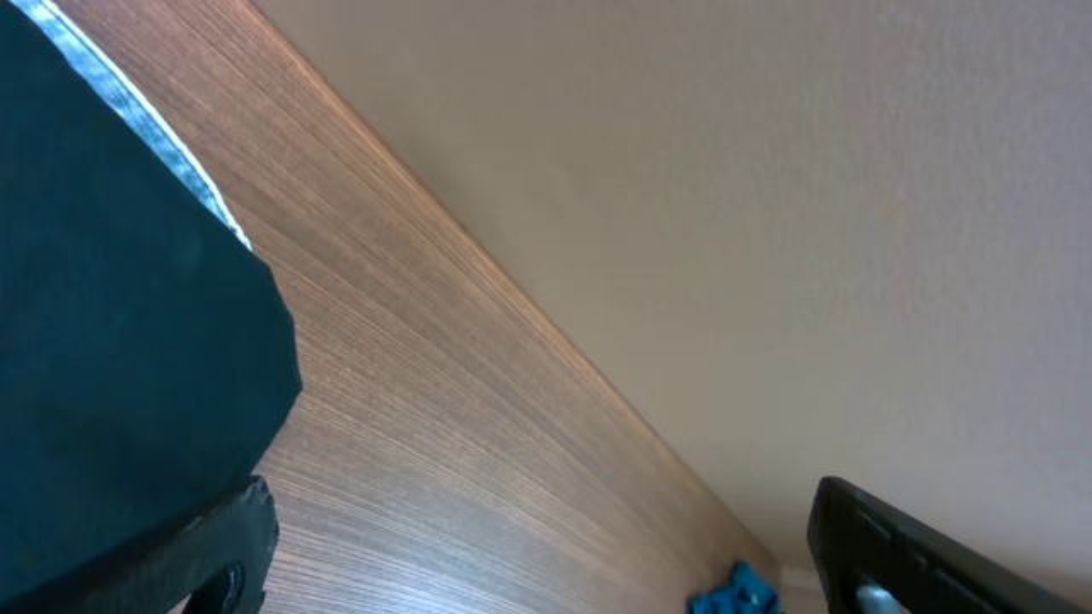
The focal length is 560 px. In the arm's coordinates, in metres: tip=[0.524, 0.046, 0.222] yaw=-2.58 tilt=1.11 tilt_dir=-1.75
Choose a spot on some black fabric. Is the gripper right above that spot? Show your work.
Black fabric: pixel (149, 372)
Going straight down, the gripper lands at: (168, 479)
Offset right in the image ≈ -0.013 m
Offset up in the image ≈ 0.034 m
Image right, in the arm's axes = (cos(yaw), sin(yaw)) = (cos(-2.58), sin(-2.58)) = (-0.846, -0.533)
Image up, in the arm's axes = (-sin(yaw), cos(yaw)) = (0.533, -0.846)
Move = offset right × image right + offset up × image up = -0.013 × (-0.846, -0.533) + 0.034 × (0.533, -0.846) = (0.029, -0.022) m
Goal = tip + move = (0.524, 0.046) + (0.029, -0.022) = (0.553, 0.024) m
Distance to move = √(0.029² + (-0.022)²) = 0.036 m
Lined up (within 0.02 m)? 0.036 ≥ 0.02, so no
